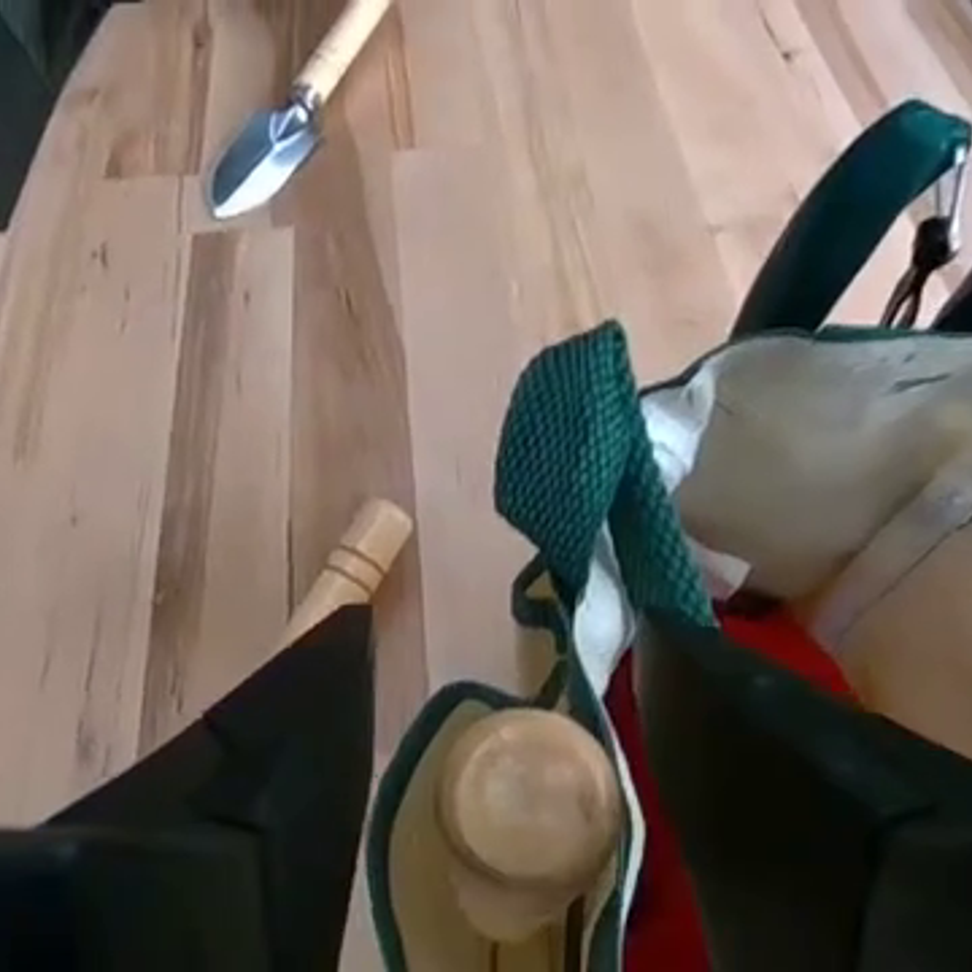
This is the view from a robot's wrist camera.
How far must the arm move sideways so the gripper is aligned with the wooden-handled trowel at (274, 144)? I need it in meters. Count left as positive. +0.088
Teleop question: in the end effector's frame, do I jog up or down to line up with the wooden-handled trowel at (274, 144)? up
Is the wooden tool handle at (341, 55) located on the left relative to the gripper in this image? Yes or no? Yes.
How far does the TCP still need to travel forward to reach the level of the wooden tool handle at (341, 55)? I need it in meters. 0.380
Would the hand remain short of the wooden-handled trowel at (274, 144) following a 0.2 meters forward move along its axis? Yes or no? Yes.
